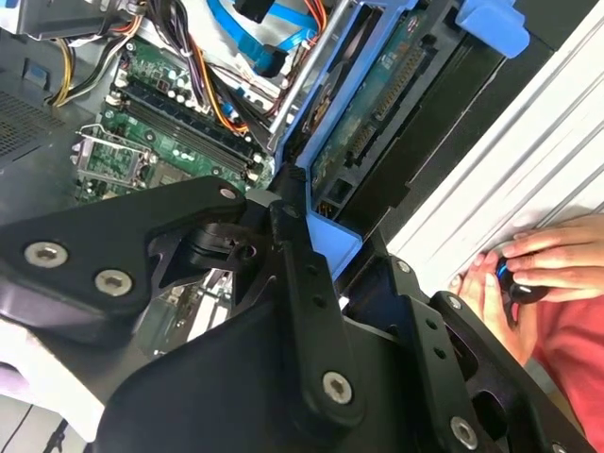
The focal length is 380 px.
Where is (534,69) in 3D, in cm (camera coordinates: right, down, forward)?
(12.0, -8.0, 19.0)

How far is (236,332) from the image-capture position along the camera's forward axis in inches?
2.87

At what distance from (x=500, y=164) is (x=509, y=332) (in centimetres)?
19.9

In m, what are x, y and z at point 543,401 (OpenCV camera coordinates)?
(0.058, 0.042, 0.088)

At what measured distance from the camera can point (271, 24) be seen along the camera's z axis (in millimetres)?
340

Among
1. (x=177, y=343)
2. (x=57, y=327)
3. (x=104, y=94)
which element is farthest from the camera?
(x=177, y=343)

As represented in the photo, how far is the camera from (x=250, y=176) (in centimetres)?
38.0

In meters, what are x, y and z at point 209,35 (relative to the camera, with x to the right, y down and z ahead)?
(-0.085, -0.177, 0.347)

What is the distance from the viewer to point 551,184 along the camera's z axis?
1.346ft

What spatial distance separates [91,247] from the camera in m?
0.069

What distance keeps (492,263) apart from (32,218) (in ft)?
1.510

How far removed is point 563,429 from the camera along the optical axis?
0.082 meters

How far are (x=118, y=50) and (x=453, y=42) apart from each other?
33.3 centimetres

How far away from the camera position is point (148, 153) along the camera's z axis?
388 millimetres

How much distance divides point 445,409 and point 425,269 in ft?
1.416

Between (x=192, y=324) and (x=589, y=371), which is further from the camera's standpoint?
(x=589, y=371)

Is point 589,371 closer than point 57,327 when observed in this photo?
No

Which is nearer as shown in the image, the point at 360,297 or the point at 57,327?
the point at 57,327

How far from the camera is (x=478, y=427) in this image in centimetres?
6.9

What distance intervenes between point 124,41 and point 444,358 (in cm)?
36.1

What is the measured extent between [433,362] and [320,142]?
0.317ft

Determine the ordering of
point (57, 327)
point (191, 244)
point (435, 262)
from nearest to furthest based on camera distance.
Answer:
point (57, 327) → point (191, 244) → point (435, 262)

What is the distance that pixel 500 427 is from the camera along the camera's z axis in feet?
0.288
